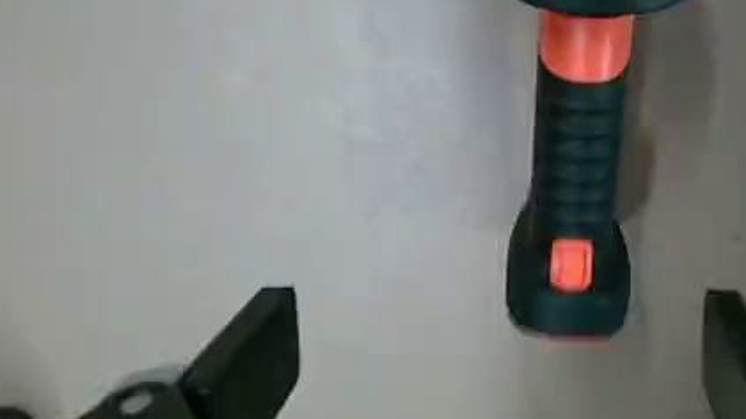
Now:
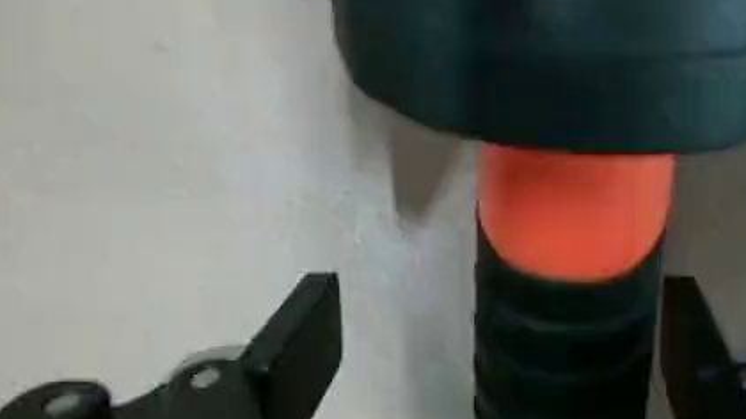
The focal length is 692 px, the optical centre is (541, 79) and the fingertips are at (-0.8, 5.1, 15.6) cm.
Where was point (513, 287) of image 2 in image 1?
[556, 83]
